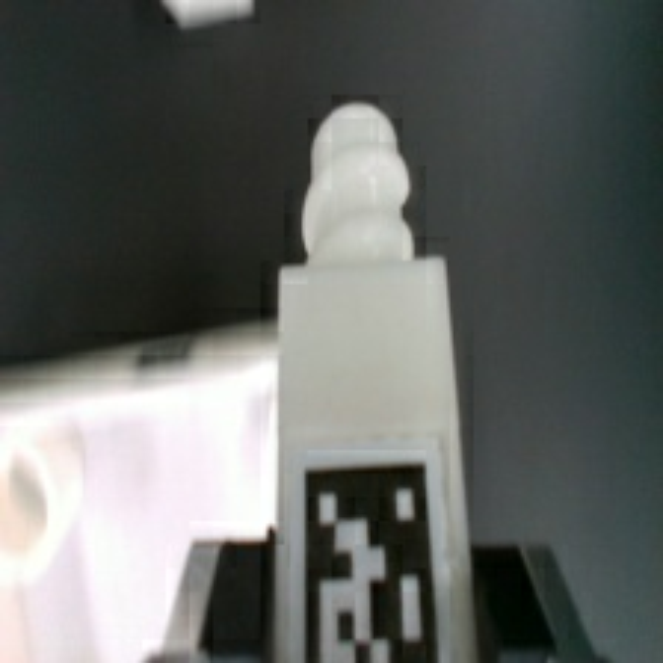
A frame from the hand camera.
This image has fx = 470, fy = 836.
(1) i need the depth for the spot at [137, 42]
(A) 10.5 centimeters
(B) 19.6 centimeters
Solution: B
(2) Measure the straight-line distance from the spot at [611, 113] to the spot at [563, 309].
(A) 5.4 centimeters
(B) 3.2 centimeters
Solution: A
(3) So how far away from us is the spot at [182, 549] in this picture?
(A) 21.4 centimeters
(B) 185.0 centimeters
(C) 90.2 centimeters
(D) 44.0 centimeters
Solution: A
(4) Tell me how far into the scene the spot at [528, 81] sits, measured from the camera.
(A) 50.3 centimeters
(B) 20.9 centimeters
(C) 32.4 centimeters
Solution: B
(5) Quick check: how far is the spot at [182, 549] from the spot at [640, 510]?
(A) 11.2 centimeters
(B) 22.2 centimeters
Solution: B
(6) How distant is the spot at [137, 42] from the spot at [196, 448]?
(A) 4.1 centimeters
(B) 6.4 centimeters
(C) 10.0 centimeters
(D) 15.7 centimeters
Solution: C
(7) What's the depth of the spot at [196, 448] in this frame?
(A) 21.0 centimeters
(B) 9.8 centimeters
(C) 45.1 centimeters
(D) 96.8 centimeters
Solution: A
(8) How far is the spot at [640, 510] from where the picture was taken?
(A) 41.2 centimeters
(B) 23.1 centimeters
Solution: B
